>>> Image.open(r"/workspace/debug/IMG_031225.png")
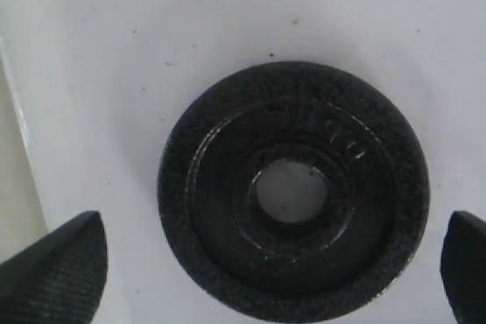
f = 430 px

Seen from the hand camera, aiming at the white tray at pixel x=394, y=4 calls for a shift up.
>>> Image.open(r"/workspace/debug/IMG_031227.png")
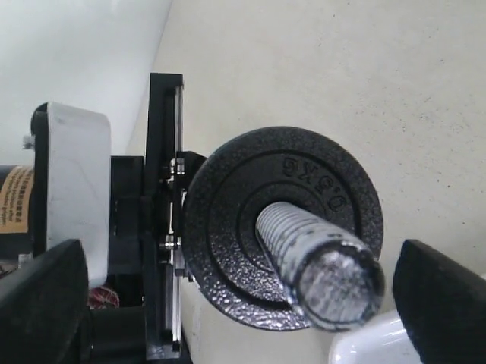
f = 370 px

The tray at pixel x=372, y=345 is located 207mm from the end effector's fingertips.
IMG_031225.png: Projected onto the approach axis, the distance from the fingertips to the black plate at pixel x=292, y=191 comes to 34mm.
